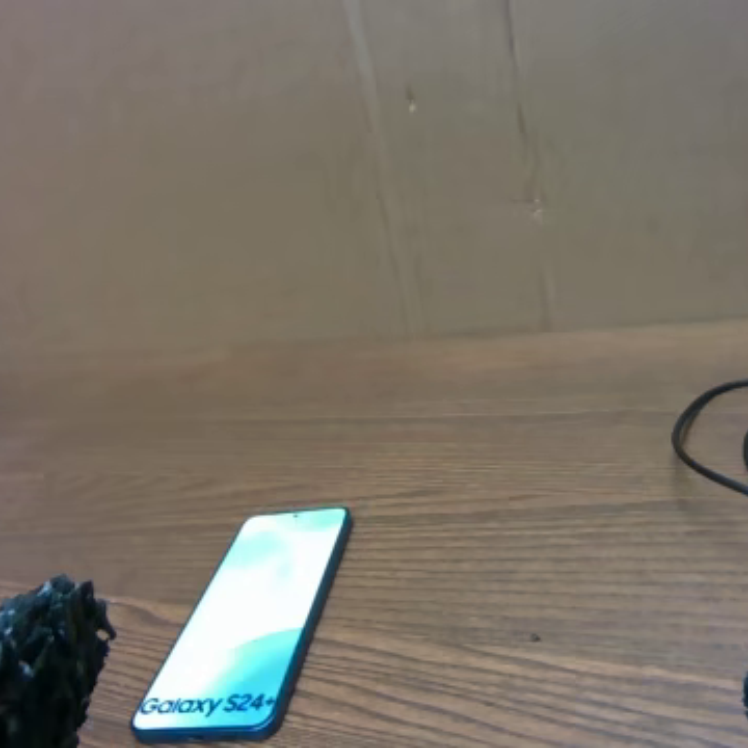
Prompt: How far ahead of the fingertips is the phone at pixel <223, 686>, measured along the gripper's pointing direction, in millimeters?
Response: Around 159 millimeters to go.

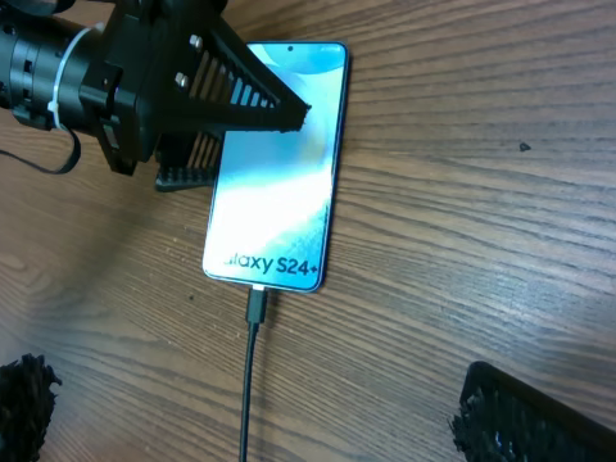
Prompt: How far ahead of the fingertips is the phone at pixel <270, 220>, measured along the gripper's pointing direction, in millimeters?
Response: Around 174 millimeters to go.

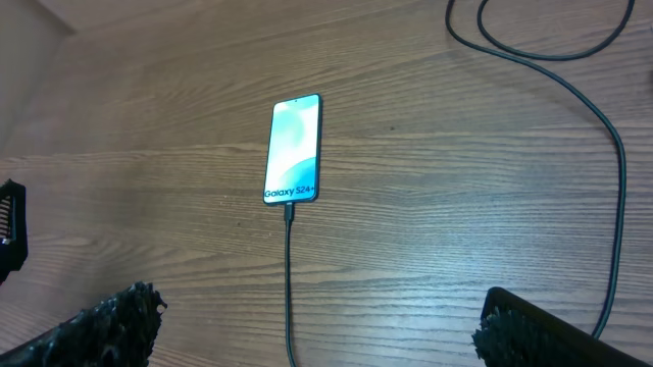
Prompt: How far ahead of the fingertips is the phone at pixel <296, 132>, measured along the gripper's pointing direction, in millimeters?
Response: Around 367 millimeters to go.

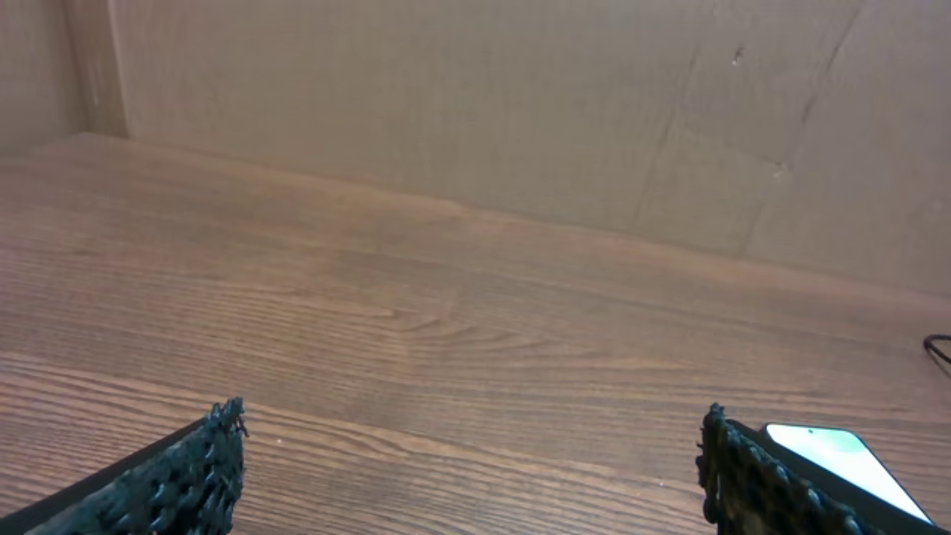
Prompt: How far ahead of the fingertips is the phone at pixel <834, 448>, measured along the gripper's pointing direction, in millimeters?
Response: Around 176 millimeters to go.

